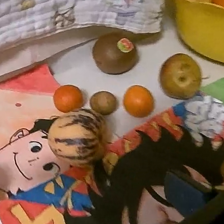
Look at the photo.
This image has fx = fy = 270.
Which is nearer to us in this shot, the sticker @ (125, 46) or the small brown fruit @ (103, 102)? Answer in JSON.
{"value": "small brown fruit"}
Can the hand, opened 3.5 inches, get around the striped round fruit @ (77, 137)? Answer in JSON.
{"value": true}
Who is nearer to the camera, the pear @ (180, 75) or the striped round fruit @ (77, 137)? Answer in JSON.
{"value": "striped round fruit"}
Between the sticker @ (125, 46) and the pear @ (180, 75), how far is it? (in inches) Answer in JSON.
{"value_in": 3.5}
